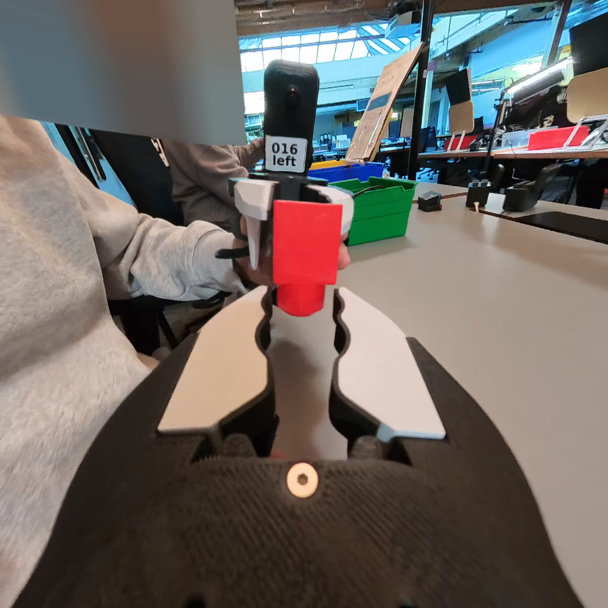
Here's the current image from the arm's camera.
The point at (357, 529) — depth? 0.044 m
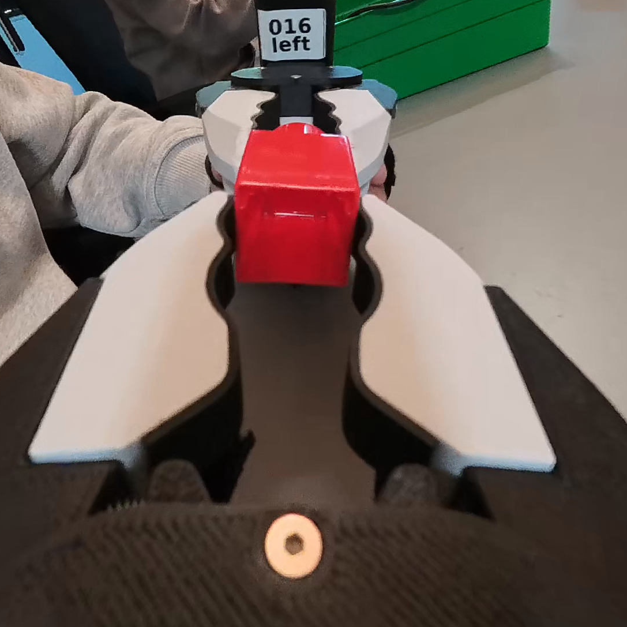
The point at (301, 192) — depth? 0.113 m
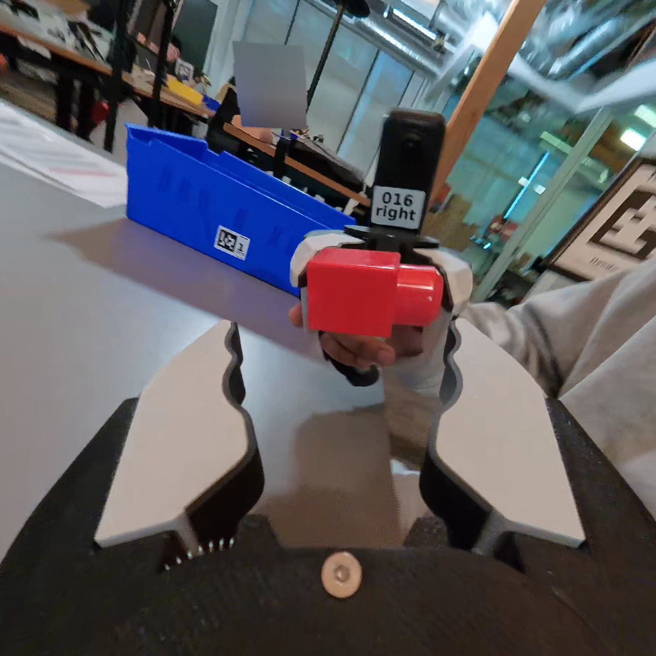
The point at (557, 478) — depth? 0.063 m
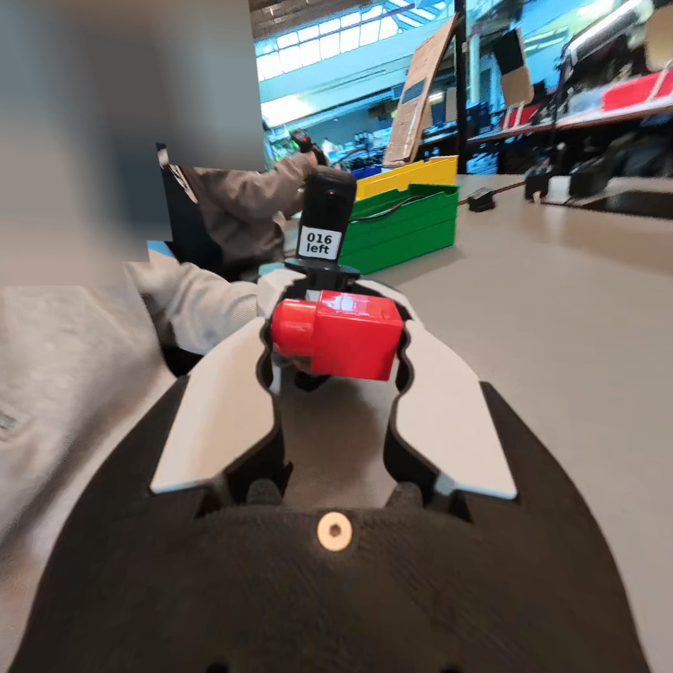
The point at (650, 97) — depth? 1.407 m
